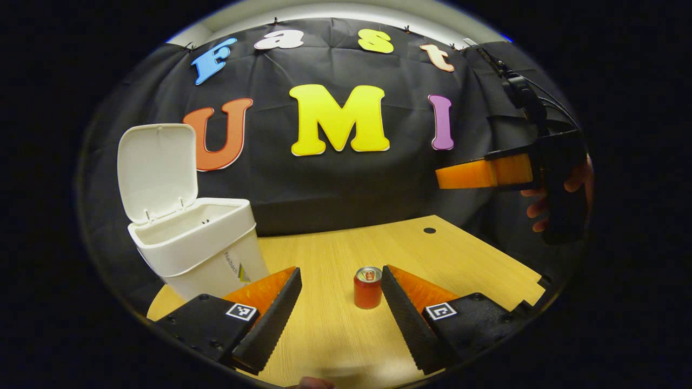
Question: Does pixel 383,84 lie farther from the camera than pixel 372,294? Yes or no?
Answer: Yes

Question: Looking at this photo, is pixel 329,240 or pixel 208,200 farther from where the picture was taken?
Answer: Pixel 329,240

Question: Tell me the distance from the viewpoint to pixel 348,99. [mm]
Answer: Approximately 533 millimetres

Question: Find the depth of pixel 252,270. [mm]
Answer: Approximately 249 millimetres

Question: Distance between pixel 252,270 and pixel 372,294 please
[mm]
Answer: Approximately 233 millimetres

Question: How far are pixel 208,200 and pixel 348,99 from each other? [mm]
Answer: Approximately 569 millimetres

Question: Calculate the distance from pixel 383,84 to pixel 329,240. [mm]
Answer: Approximately 727 millimetres

